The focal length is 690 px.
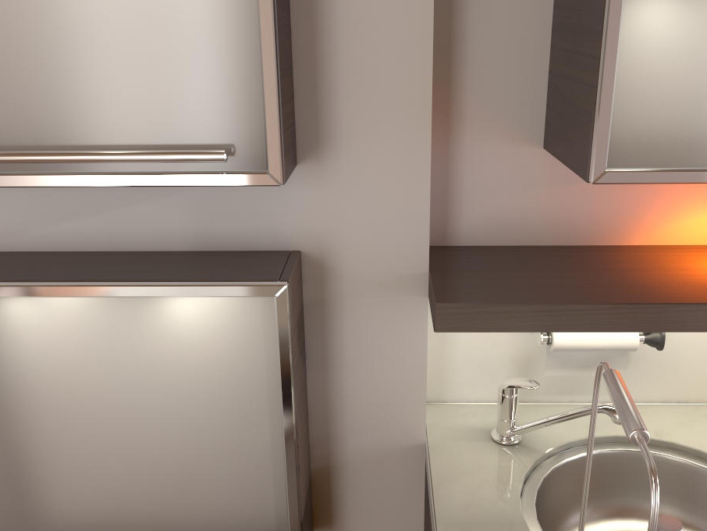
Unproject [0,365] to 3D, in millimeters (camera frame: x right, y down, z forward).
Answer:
(-573, 163, 1139)

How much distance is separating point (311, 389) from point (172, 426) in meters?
0.27

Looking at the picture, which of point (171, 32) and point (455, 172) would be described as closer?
point (171, 32)

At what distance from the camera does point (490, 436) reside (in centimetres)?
136

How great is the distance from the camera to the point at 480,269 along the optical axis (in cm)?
123

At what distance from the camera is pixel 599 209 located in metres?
1.32

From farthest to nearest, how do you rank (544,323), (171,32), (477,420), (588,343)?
(477,420) → (588,343) → (544,323) → (171,32)

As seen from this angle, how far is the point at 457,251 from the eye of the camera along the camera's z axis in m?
1.33

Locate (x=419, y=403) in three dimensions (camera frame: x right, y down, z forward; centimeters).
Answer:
(13, 26, 131)

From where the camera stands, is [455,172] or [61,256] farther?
[455,172]

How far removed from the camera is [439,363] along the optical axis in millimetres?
1447

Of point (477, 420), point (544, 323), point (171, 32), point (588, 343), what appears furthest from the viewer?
point (477, 420)

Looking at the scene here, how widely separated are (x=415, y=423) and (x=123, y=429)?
53 cm

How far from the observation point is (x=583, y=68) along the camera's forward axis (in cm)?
103

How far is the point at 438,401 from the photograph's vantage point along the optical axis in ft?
4.85

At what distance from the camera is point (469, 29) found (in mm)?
1227

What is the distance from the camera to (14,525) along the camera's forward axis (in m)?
1.24

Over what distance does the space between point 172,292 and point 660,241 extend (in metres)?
0.92

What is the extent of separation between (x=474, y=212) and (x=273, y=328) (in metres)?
0.48

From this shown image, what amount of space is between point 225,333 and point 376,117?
1.40 feet

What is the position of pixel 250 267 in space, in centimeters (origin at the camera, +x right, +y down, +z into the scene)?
(-17, 0, 114)

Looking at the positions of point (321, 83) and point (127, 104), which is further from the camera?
point (321, 83)

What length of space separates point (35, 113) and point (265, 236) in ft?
1.33
